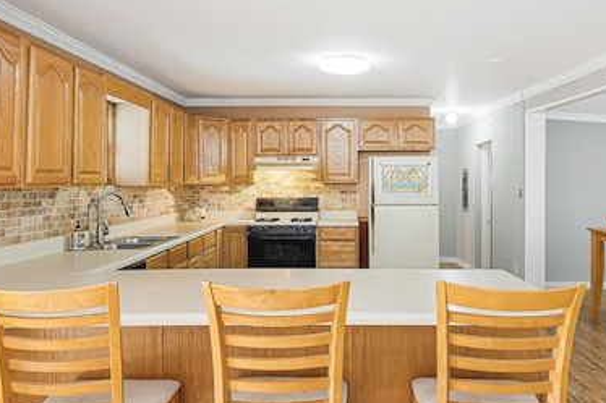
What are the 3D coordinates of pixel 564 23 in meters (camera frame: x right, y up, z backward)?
(1.58, 1.07, -3.02)

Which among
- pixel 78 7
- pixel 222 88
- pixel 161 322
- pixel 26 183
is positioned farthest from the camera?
pixel 222 88

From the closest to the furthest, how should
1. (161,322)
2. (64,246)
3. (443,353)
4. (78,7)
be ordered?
(443,353) → (161,322) → (78,7) → (64,246)

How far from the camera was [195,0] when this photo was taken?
282cm

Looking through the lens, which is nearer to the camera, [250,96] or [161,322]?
[161,322]

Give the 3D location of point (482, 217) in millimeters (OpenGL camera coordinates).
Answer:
(2466, -225, -6912)

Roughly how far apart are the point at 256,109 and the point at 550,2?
11.8 feet

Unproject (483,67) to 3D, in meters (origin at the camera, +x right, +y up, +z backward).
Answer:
(1.50, 1.11, -4.20)

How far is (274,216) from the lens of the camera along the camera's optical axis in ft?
19.3

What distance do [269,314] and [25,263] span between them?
2125 mm

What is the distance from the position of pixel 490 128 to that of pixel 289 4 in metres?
4.34

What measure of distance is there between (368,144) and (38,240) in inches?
132

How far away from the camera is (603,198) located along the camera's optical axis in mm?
6231

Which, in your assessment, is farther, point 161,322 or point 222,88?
point 222,88

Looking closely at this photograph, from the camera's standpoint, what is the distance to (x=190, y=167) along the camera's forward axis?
531 cm

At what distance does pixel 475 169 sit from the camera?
7.17 metres

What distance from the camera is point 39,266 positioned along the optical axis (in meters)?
2.93

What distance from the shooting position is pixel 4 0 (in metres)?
2.90

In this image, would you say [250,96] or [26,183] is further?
[250,96]

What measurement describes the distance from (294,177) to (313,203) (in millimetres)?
371

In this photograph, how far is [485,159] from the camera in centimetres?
686

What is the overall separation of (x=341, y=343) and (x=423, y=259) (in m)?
4.04

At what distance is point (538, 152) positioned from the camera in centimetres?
513
